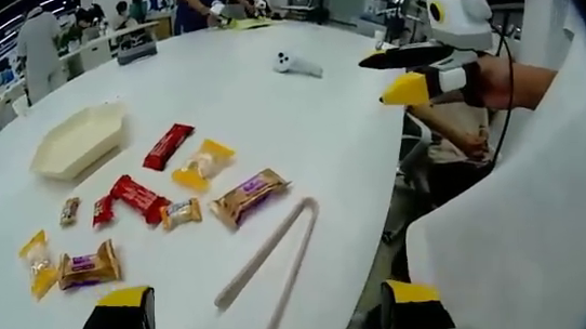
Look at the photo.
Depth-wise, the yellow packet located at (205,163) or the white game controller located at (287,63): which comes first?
The yellow packet, by the look of it.
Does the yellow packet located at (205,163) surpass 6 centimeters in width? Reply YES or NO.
NO
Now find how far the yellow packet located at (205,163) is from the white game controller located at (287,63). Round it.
Estimated: 40 centimeters.
